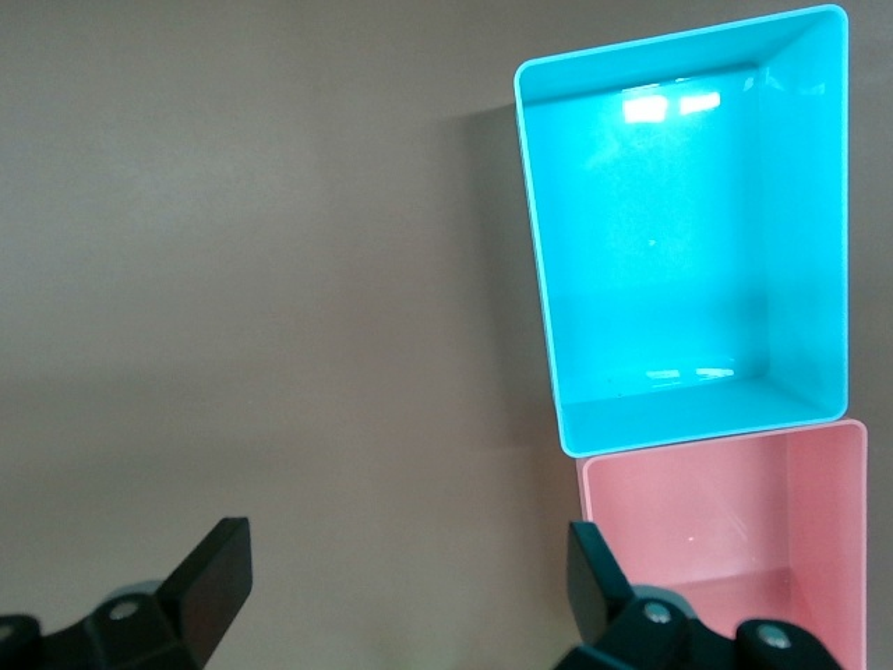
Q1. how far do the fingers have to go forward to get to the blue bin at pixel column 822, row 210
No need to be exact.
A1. Around 11 in forward.

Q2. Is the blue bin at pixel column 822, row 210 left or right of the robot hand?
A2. My answer: right.

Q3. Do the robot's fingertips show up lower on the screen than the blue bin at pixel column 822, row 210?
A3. Yes.

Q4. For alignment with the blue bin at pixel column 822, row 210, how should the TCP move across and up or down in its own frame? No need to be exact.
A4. It's 12 in right and 5 in up.

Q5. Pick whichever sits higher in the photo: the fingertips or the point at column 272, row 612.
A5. The fingertips are higher in the photo.

